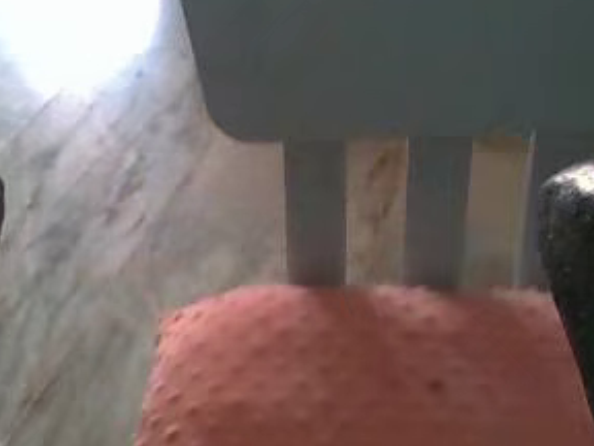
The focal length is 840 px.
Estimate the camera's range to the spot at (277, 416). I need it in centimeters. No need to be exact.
55 centimeters
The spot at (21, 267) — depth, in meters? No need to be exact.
1.13 meters
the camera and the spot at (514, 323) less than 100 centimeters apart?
yes
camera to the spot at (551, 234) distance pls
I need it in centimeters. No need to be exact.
11 centimeters
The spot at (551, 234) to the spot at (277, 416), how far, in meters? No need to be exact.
0.46 meters
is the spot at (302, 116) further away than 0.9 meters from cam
no
